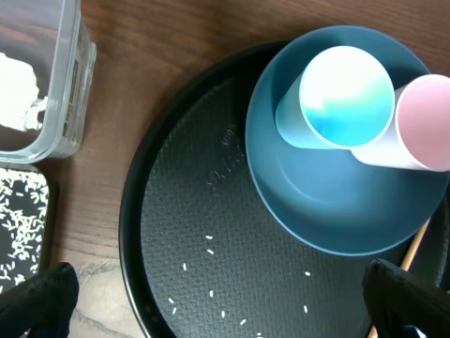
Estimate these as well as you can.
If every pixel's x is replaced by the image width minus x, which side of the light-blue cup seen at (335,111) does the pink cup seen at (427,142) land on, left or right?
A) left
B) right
A
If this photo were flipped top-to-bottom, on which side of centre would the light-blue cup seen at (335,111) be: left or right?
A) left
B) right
B
